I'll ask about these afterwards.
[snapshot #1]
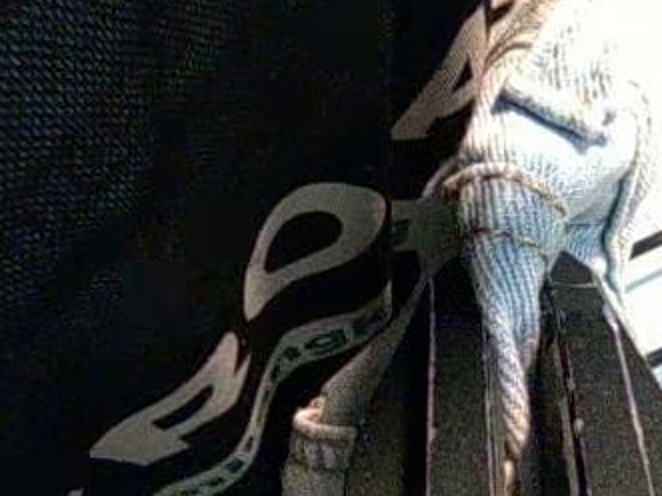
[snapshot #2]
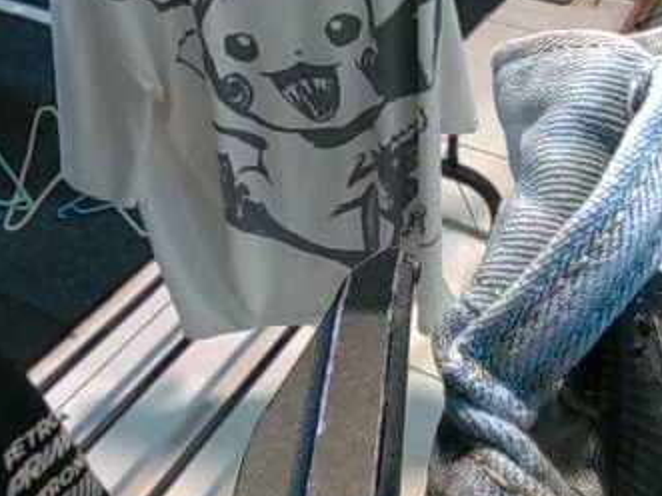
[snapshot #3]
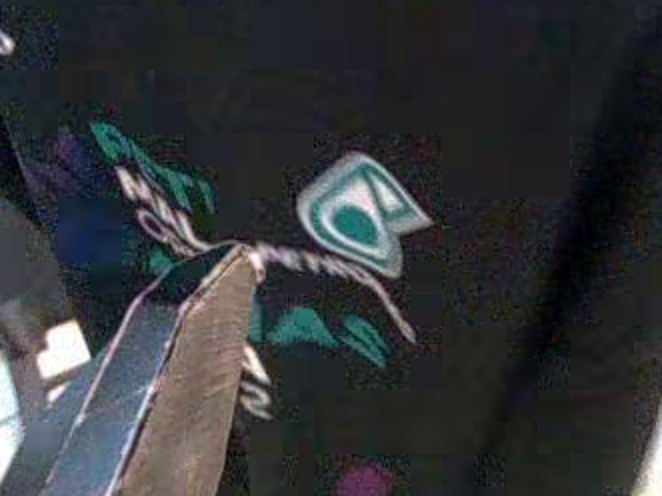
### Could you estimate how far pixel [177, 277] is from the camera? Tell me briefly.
Somewhere near 0.099m.

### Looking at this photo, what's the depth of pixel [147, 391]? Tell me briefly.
Around 0.081m.

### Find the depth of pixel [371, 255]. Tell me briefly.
Around 0.278m.

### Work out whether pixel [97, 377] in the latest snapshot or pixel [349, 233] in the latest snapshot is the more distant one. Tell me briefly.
Looks like pixel [349, 233] in the latest snapshot.

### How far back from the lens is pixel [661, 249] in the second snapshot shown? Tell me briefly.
Roughly 0.086m.

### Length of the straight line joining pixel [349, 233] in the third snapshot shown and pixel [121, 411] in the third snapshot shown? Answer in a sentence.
I'd say 0.202m.

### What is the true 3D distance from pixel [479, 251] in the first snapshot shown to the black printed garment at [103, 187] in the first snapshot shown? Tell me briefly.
0.043m

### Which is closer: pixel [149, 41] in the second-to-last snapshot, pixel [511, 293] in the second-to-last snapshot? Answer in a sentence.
It's pixel [511, 293] in the second-to-last snapshot.

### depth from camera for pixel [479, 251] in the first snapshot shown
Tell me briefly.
Around 0.083m.

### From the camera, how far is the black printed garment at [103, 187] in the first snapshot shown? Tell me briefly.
Looks like 0.094m.

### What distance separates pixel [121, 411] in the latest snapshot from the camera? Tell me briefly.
Roughly 0.080m from the viewpoint.

